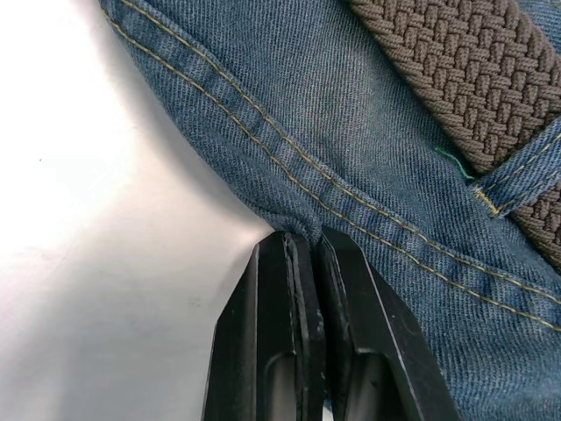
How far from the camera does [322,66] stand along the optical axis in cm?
9.8

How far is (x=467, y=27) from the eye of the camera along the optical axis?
0.306 feet

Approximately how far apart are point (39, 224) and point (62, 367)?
0.117 feet

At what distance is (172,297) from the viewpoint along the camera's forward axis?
9.0 cm

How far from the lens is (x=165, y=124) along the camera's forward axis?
0.09 m

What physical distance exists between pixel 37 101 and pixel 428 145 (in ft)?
0.36

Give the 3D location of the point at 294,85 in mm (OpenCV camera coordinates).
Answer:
(4, -35, 96)

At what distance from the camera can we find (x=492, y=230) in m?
0.10

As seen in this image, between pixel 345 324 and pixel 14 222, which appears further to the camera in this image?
pixel 14 222

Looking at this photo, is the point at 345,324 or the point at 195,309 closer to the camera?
the point at 345,324

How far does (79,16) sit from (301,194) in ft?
0.25

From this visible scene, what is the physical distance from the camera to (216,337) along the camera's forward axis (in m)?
0.06

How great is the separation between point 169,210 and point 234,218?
18mm

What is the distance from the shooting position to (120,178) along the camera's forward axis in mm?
89

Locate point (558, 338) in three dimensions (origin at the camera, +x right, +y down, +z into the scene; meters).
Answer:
(0.074, 0.035, 0.089)

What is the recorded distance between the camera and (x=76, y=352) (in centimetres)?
8.4

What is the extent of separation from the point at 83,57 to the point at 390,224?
3.69 inches

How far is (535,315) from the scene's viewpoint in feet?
0.30

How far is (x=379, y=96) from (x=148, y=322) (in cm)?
9.1

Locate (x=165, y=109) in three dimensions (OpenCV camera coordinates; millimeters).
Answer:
(-30, -25, 87)
